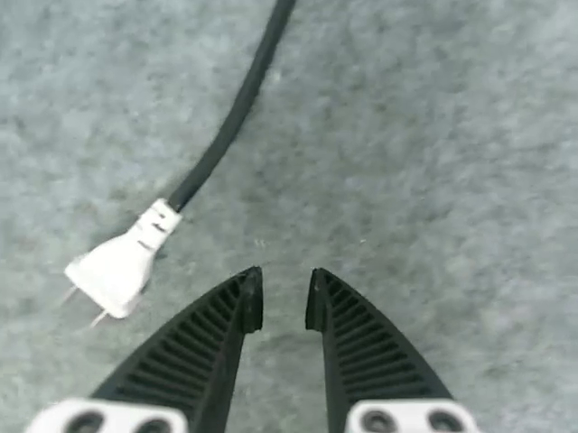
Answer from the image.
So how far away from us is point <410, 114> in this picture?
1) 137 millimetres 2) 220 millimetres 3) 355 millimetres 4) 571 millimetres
1

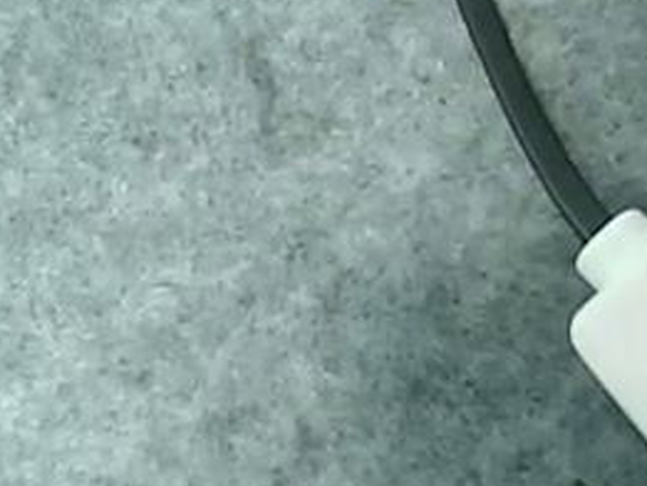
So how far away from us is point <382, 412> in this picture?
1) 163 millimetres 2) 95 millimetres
1

